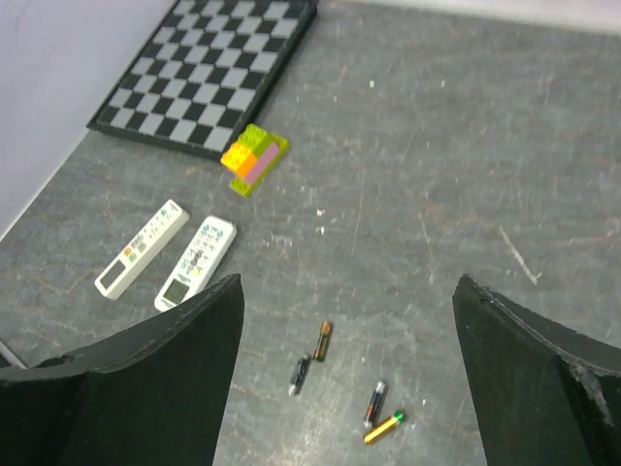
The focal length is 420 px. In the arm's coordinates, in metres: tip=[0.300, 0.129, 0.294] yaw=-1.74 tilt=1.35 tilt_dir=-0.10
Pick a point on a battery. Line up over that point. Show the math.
Battery: at (379, 395)
Going straight down, the gripper lands at: (439, 379)
Offset right in the image ≈ -0.056 m
Offset up in the image ≈ -0.014 m
Image right, in the arm's axes = (cos(yaw), sin(yaw)) = (cos(-1.74), sin(-1.74)) = (-0.168, -0.986)
Image up, in the arm's axes = (-sin(yaw), cos(yaw)) = (0.986, -0.168)
Move = offset right · image right + offset up · image up = -0.056 · (-0.168, -0.986) + (-0.014) · (0.986, -0.168) = (-0.004, 0.058) m
New position = tip + move = (0.300, 0.129) + (-0.004, 0.058) = (0.296, 0.187) m
Length of the move = √((-0.004)² + 0.058²) = 0.058 m
Lined up before the move (within 0.02 m)? 0.058 ≥ 0.02, so no
